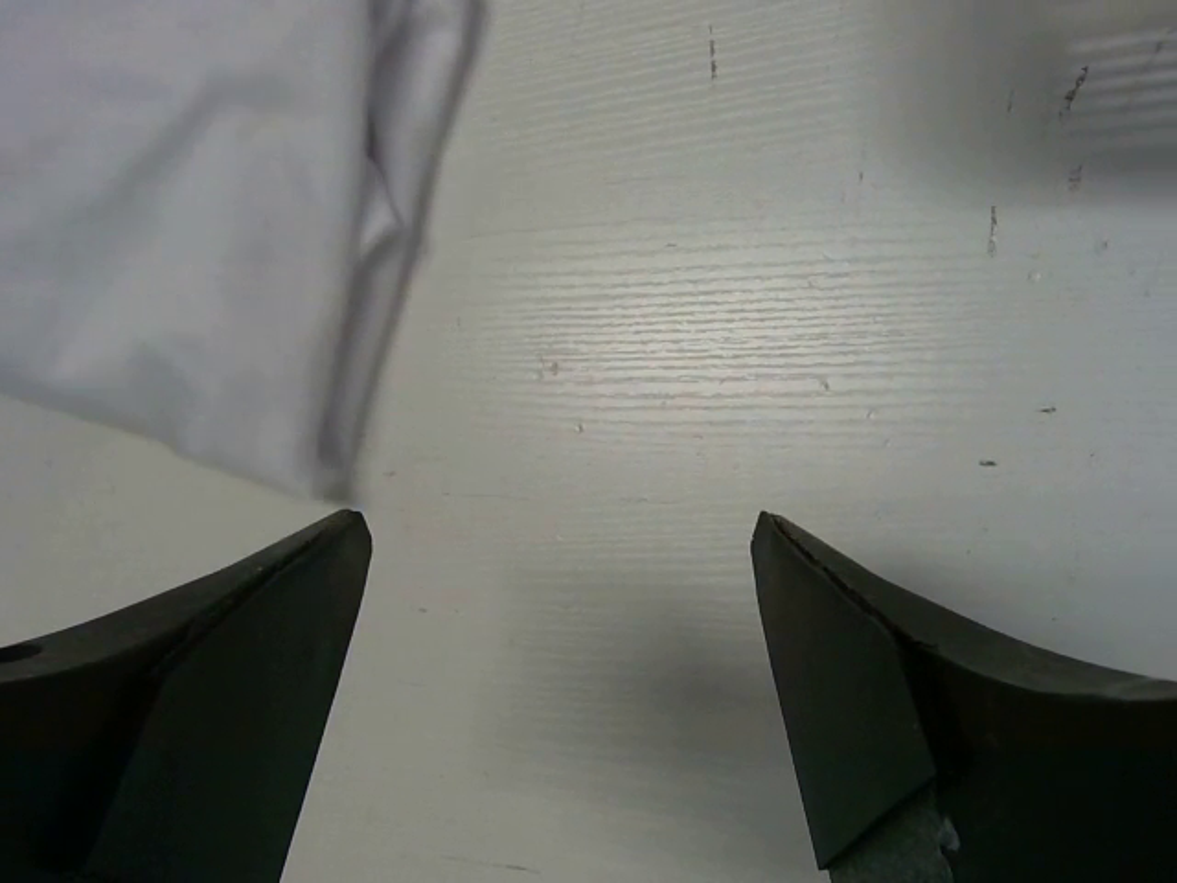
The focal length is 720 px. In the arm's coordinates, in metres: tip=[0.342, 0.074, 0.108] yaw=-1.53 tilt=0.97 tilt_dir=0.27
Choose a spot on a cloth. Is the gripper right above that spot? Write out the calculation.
Cloth: pixel (217, 164)
Going straight down, the gripper lands at: (661, 515)
Error right in the image ≈ -0.187 m
Error up in the image ≈ 0.143 m
Image right, in the arm's axes = (cos(yaw), sin(yaw)) = (cos(-1.53), sin(-1.53)) = (0.041, -0.999)
Image up, in the arm's axes = (-sin(yaw), cos(yaw)) = (0.999, 0.041)
Move = error right · image right + error up · image up = -0.187 · (0.041, -0.999) + 0.143 · (0.999, 0.041) = (0.135, 0.193) m
New position = tip + move = (0.342, 0.074) + (0.135, 0.193) = (0.477, 0.267) m
Length of the move = √(0.135² + 0.193²) = 0.236 m
Lined up (within 0.02 m)? 0.236 ≥ 0.02, so no
